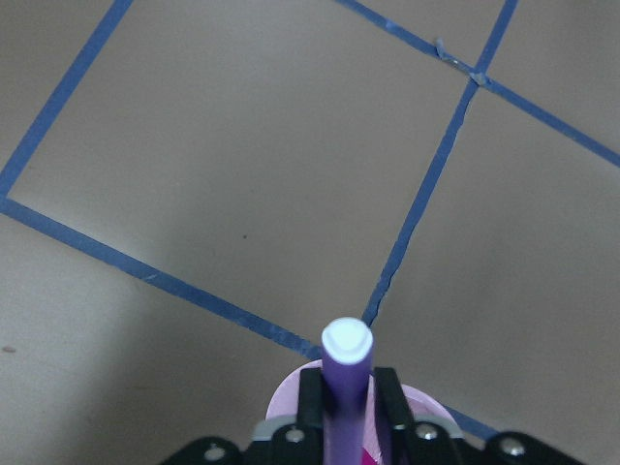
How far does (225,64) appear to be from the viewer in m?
0.311

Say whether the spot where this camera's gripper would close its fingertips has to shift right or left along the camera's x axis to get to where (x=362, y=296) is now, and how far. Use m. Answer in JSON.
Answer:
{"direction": "right", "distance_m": 0.022}

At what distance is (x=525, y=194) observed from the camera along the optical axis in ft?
1.122

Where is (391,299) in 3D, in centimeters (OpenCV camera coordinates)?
(5.5, 4.5, 31.1)

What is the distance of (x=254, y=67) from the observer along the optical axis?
1.031ft

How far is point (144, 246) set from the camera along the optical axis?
0.285 meters

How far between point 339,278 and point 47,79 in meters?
0.229

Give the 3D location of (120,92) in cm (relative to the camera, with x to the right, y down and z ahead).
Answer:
(-12.6, -9.3, 29.5)

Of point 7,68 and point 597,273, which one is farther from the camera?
point 597,273

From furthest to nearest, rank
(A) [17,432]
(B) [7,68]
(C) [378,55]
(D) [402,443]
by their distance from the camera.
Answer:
(C) [378,55] → (B) [7,68] → (A) [17,432] → (D) [402,443]

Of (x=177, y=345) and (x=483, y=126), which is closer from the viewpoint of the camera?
(x=177, y=345)

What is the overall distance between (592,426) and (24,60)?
0.466 meters

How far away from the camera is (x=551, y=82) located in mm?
360

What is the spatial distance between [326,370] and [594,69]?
370 millimetres

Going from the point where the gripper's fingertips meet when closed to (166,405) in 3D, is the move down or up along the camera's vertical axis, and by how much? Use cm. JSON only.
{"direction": "down", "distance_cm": 4.7}

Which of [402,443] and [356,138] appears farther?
[356,138]

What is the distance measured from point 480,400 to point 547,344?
0.067 m

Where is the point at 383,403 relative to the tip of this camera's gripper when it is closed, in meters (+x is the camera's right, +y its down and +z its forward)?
(0.009, -0.007, -0.026)

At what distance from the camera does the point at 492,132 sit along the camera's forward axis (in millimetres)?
344

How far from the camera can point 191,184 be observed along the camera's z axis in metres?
0.296

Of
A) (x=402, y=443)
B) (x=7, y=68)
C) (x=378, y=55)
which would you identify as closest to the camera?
(x=402, y=443)

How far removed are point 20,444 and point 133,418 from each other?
6.3 cm

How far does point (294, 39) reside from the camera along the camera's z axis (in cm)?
32.3

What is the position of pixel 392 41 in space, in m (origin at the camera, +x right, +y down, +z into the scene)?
(0.060, -0.145, 0.338)

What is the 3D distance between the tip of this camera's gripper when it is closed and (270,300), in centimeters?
14.2

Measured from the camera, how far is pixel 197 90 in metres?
0.305

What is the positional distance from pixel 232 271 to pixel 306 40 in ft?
0.572
